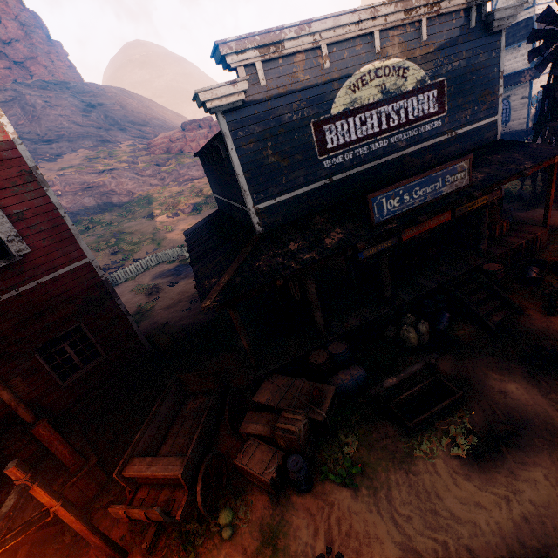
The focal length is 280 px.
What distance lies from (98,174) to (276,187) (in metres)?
45.7

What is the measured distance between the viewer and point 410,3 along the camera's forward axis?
25.0ft

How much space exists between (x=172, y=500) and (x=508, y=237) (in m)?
13.2

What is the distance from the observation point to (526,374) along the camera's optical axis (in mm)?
6785

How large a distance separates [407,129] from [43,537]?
48.6 feet

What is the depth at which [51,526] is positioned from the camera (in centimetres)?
659

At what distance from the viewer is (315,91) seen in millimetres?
7820

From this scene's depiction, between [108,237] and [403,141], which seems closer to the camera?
[403,141]

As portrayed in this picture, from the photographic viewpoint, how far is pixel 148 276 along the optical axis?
22922 millimetres

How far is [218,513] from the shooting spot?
5.95m

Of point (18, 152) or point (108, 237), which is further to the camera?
point (108, 237)

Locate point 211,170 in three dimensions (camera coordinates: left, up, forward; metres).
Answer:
(3.01, 4.84, 12.43)

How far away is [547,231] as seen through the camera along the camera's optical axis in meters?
10.4

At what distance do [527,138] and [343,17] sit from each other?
29.9 m

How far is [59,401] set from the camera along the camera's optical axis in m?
8.80

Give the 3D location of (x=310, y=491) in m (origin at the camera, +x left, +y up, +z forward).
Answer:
(-0.67, -4.50, 5.91)

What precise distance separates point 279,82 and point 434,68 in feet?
17.4

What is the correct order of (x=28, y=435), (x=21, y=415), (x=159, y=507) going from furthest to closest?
(x=28, y=435) → (x=21, y=415) → (x=159, y=507)

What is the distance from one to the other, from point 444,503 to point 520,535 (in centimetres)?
107

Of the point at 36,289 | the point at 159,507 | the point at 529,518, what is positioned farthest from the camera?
the point at 36,289

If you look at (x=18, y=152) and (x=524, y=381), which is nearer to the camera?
(x=524, y=381)

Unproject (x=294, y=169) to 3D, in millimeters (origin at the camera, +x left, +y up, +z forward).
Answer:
(-455, 3266, 8328)

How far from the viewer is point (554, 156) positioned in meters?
8.66
